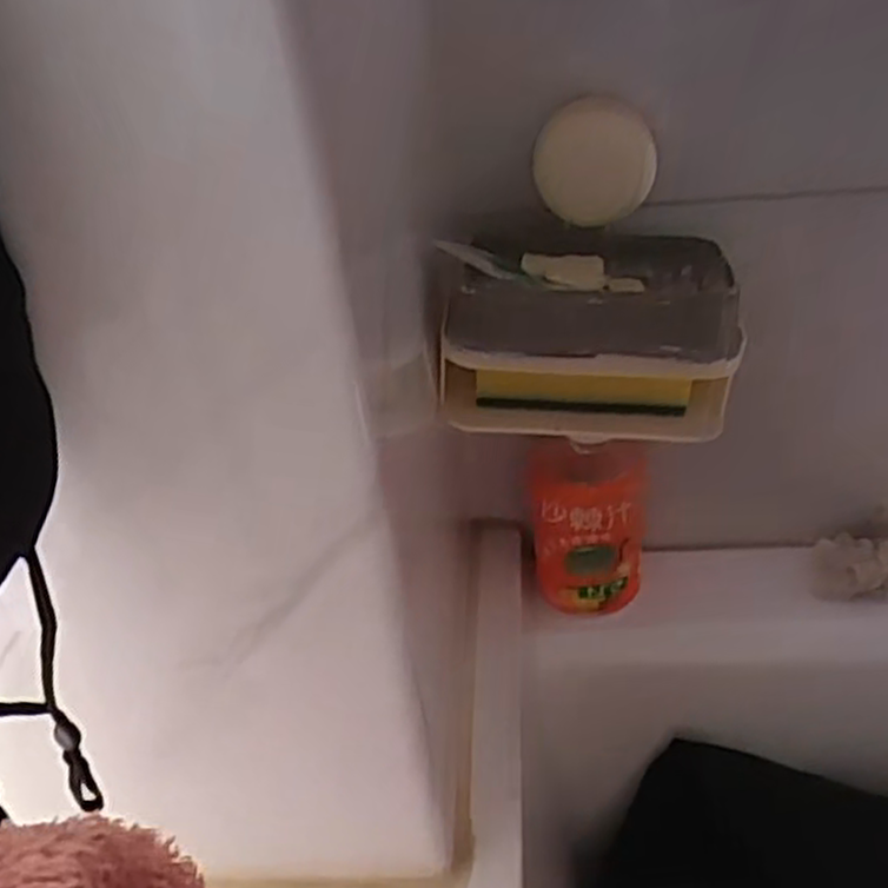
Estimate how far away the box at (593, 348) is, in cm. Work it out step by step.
Edges: (438, 337), (745, 337)
Actual size ≈ 14.4 cm
Size in pixels = 745 − 438 = 307 px
Focal length ≈ 920 px
Distance = focal length × actual size ÷ size in pixels = 920 × 14.4 ÷ 307 = 43.2 cm
